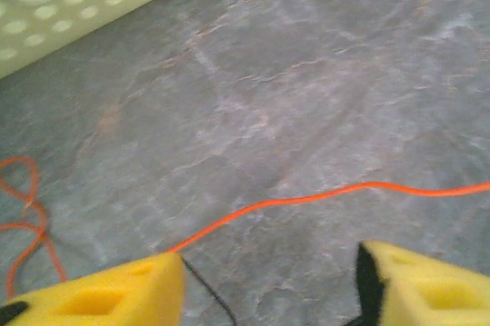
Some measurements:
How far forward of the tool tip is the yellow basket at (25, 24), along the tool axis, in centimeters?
About 9.6 cm

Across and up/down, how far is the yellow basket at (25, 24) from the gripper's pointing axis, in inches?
4.4 in to the left, 1.7 in up

